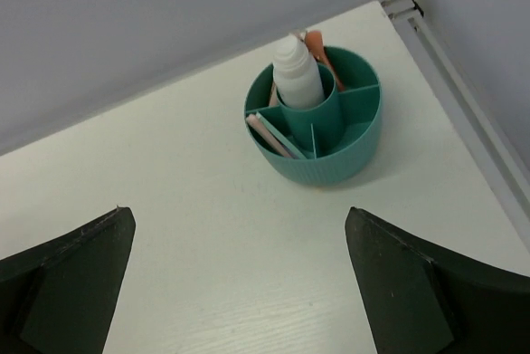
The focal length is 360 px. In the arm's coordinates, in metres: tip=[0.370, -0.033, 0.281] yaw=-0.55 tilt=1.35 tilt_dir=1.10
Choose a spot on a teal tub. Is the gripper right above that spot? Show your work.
Teal tub: pixel (340, 153)
Going straight down, the gripper lands at: (326, 296)
Error right in the image ≈ 0.038 m
Error up in the image ≈ 0.120 m
Image right, in the arm's axes = (cos(yaw), sin(yaw)) = (cos(-0.55), sin(-0.55)) = (0.853, -0.523)
Image up, in the arm's axes = (-sin(yaw), cos(yaw)) = (0.523, 0.853)
Move = error right * image right + error up * image up = 0.038 * (0.853, -0.523) + 0.120 * (0.523, 0.853) = (0.095, 0.082) m
New position = tip + move = (0.370, -0.033) + (0.095, 0.082) = (0.465, 0.049) m
Length of the move = sqrt(0.095^2 + 0.082^2) = 0.125 m
Lined up (within 0.02 m)? 0.125 >= 0.02, so no
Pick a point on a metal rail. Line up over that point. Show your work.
Metal rail: pixel (458, 95)
Going straight down, the gripper lands at: (326, 296)
Error right in the image ≈ 0.187 m
Error up in the image ≈ 0.232 m
Image right, in the arm's axes = (cos(yaw), sin(yaw)) = (cos(-0.55), sin(-0.55)) = (0.853, -0.523)
Image up, in the arm's axes = (-sin(yaw), cos(yaw)) = (0.523, 0.853)
Move = error right * image right + error up * image up = 0.187 * (0.853, -0.523) + 0.232 * (0.523, 0.853) = (0.281, 0.100) m
New position = tip + move = (0.370, -0.033) + (0.281, 0.100) = (0.651, 0.067) m
Length of the move = sqrt(0.281^2 + 0.100^2) = 0.298 m
Lined up before moving (within 0.02 m)? 0.298 >= 0.02, so no
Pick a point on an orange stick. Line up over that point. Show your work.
Orange stick: pixel (317, 44)
Going straight down, the gripper lands at: (326, 296)
Error right in the image ≈ 0.032 m (measured in the arm's xy plane; from this camera angle, the point appears left of the landing spot)
Error up in the image ≈ 0.253 m
Image right, in the arm's axes = (cos(yaw), sin(yaw)) = (cos(-0.55), sin(-0.55)) = (0.853, -0.523)
Image up, in the arm's axes = (-sin(yaw), cos(yaw)) = (0.523, 0.853)
Move = error right * image right + error up * image up = 0.032 * (0.853, -0.523) + 0.253 * (0.523, 0.853) = (0.160, 0.199) m
New position = tip + move = (0.370, -0.033) + (0.160, 0.199) = (0.530, 0.166) m
Length of the move = sqrt(0.160^2 + 0.199^2) = 0.255 m
Lined up before moving (within 0.02 m)? 0.255 >= 0.02, so no
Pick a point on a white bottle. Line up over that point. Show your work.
White bottle: pixel (297, 71)
Going straight down, the gripper lands at: (326, 296)
Error right in the image ≈ 0.014 m (measured in the arm's xy plane; from this camera angle, the point appears left of the landing spot)
Error up in the image ≈ 0.173 m
Image right, in the arm's axes = (cos(yaw), sin(yaw)) = (cos(-0.55), sin(-0.55)) = (0.853, -0.523)
Image up, in the arm's axes = (-sin(yaw), cos(yaw)) = (0.523, 0.853)
Move = error right * image right + error up * image up = 0.014 * (0.853, -0.523) + 0.173 * (0.523, 0.853) = (0.102, 0.140) m
New position = tip + move = (0.370, -0.033) + (0.102, 0.140) = (0.472, 0.107) m
Length of the move = sqrt(0.102^2 + 0.140^2) = 0.173 m
Lined up before moving (within 0.02 m)? 0.173 >= 0.02, so no
